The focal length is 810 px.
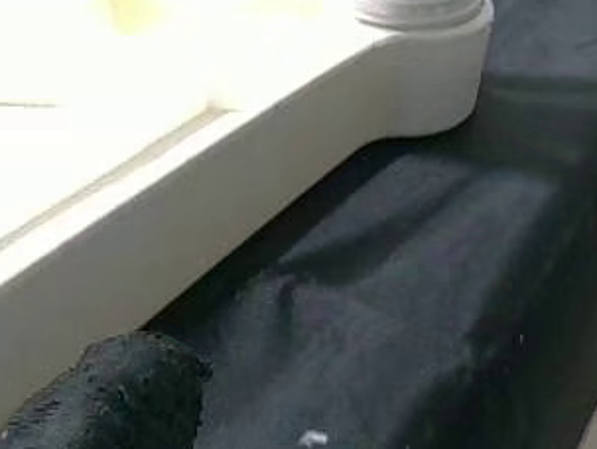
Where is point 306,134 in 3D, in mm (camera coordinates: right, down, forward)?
(2, -24, 214)

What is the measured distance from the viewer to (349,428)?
0.16 metres

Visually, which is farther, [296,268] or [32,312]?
[296,268]

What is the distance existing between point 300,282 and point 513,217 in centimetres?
6.6

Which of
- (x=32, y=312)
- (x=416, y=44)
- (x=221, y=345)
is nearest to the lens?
(x=32, y=312)

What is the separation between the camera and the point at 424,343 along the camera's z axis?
0.18 meters

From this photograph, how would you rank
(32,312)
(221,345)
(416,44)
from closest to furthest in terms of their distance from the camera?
1. (32,312)
2. (221,345)
3. (416,44)

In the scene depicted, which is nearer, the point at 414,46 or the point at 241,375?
the point at 241,375

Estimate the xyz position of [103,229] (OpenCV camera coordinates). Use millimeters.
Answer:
(-38, 1, 158)

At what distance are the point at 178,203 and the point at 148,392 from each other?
0.10m

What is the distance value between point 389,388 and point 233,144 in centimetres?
6.8

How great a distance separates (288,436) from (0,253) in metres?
0.07

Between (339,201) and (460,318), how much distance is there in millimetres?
56

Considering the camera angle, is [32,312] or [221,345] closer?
[32,312]

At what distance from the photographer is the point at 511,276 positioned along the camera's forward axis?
0.20 m

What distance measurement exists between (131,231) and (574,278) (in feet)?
0.42

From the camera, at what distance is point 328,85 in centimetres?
21.4

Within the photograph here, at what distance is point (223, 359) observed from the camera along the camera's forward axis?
180 mm

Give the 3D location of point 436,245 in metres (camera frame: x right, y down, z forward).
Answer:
(0.037, 0.006, 0.211)

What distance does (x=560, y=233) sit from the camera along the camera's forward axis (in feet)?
0.71

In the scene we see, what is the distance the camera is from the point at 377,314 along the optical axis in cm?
19.1

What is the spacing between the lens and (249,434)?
163mm

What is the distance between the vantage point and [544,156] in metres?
0.25
